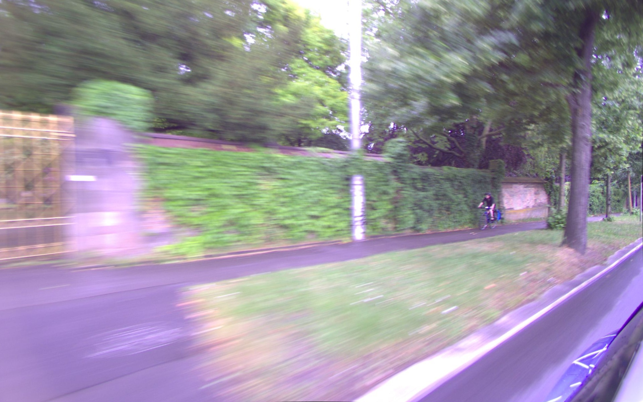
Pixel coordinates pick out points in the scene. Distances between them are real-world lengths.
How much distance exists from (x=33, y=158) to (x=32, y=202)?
2.30 feet

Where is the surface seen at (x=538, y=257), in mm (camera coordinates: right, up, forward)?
(4439, -1166, 6673)

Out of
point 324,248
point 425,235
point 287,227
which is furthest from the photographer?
point 425,235

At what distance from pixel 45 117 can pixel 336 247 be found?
6390mm

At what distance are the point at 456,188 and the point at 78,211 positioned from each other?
13.3m

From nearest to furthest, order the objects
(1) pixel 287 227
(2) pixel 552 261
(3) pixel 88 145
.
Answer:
1. (3) pixel 88 145
2. (2) pixel 552 261
3. (1) pixel 287 227

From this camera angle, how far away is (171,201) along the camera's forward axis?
6790mm

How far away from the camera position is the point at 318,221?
9233 mm

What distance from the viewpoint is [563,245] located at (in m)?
8.04

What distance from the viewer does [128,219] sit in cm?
624

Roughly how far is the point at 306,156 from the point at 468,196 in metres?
9.23

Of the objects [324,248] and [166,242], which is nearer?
[166,242]

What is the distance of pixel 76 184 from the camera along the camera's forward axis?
19.1 feet

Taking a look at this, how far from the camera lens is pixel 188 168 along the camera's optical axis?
22.9 ft

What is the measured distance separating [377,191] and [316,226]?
110 inches

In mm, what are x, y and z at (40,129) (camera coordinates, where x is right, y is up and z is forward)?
(-4737, 1113, 5697)

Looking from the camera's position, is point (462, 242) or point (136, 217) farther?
point (462, 242)

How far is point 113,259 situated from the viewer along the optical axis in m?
6.01

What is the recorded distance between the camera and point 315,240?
8992 mm

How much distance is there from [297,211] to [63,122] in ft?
16.8

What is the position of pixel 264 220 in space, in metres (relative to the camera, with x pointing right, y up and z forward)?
(-1.31, -0.56, 8.25)

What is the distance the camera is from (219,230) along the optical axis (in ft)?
24.1

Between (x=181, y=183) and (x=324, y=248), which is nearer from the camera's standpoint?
(x=181, y=183)
